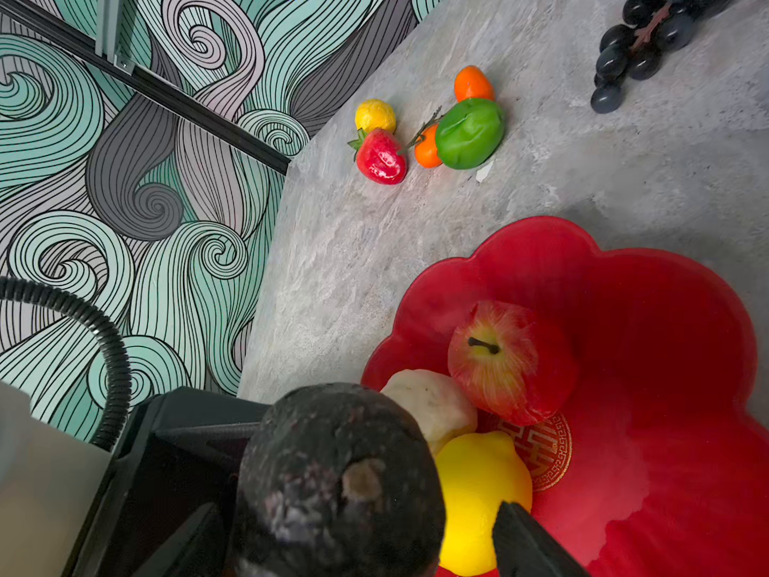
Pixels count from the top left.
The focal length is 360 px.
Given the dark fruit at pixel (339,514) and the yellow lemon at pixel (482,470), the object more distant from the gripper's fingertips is the yellow lemon.
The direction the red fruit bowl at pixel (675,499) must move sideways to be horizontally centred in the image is left.
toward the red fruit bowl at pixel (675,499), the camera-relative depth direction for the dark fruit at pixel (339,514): farther
